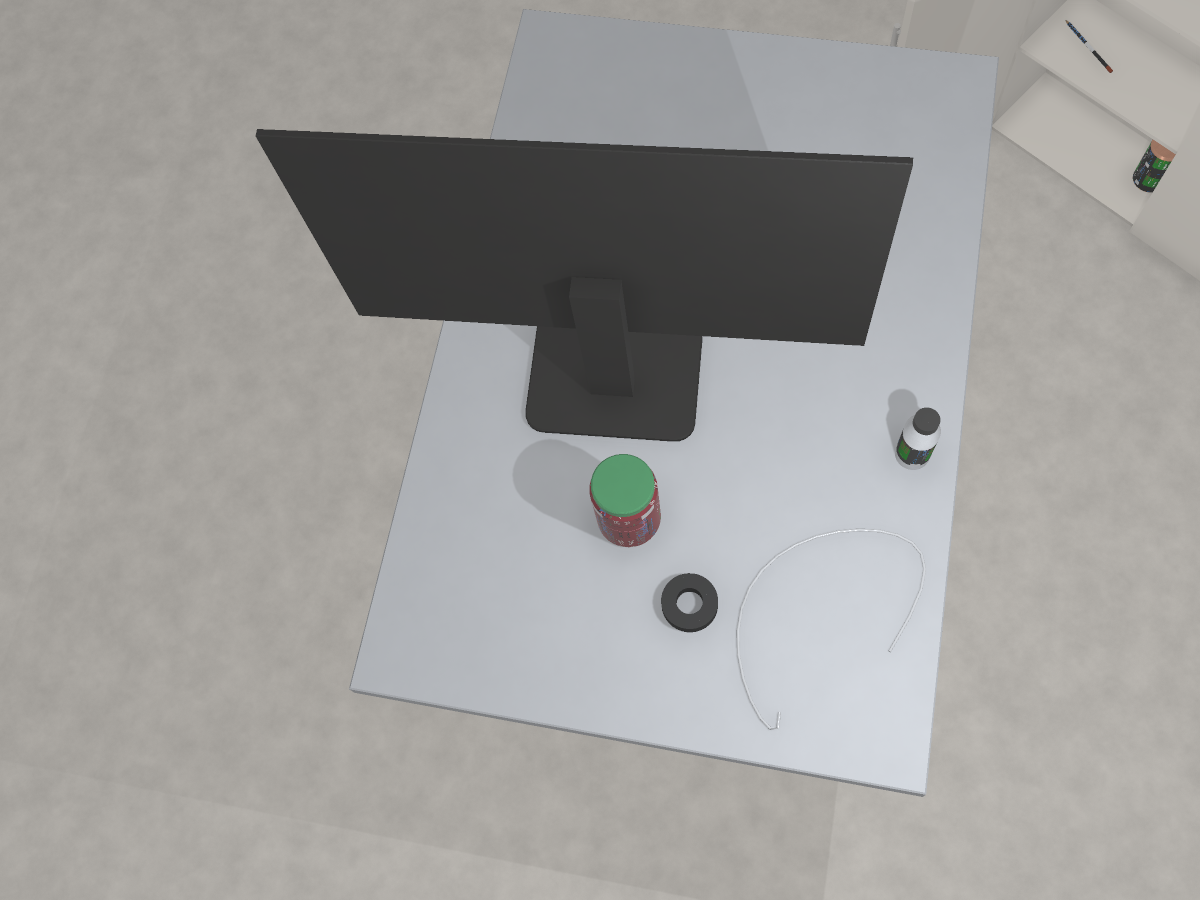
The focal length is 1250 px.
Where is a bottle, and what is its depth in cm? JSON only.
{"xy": [918, 439], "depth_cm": 147.8}
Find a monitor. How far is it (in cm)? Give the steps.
Pixel: (601, 254)
Endpoints: (338, 279), (875, 303)
Apparent size = √((875 − 338)² + (303 − 279)²) = 538 px
Real size ≈ 60.8 cm
Depth = focal length × real size / apparent size = 1250 × 60.8 / 538 = 141.3 cm
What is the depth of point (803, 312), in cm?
140.2
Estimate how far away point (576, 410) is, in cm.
161.5
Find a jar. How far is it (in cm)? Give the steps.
Pixel: (625, 500)
Endpoints: (593, 505), (658, 495)
Apparent size = √((658 − 593)² + (505 − 495)²) = 66 px
Real size ≈ 7.5 cm
Depth = focal length × real size / apparent size = 1250 × 7.5 / 66 = 142.0 cm
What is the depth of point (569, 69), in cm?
181.5
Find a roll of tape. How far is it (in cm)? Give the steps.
Pixel: (696, 587)
Endpoints: (689, 573), (689, 631)
Apparent size = 631 − 573 = 58 px
Real size ≈ 7.0 cm
Depth = focal length × real size / apparent size = 1250 × 7.0 / 58 = 150.9 cm
